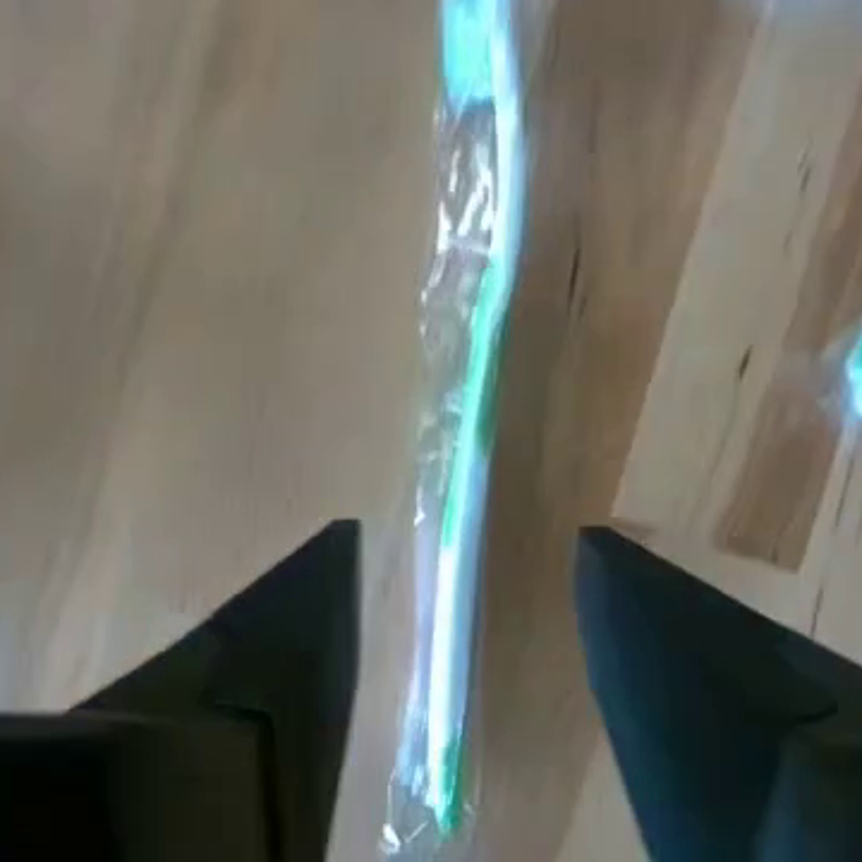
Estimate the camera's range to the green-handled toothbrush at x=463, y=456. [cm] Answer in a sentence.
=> The estimated depth of the green-handled toothbrush at x=463, y=456 from the camera is 16.2 cm.
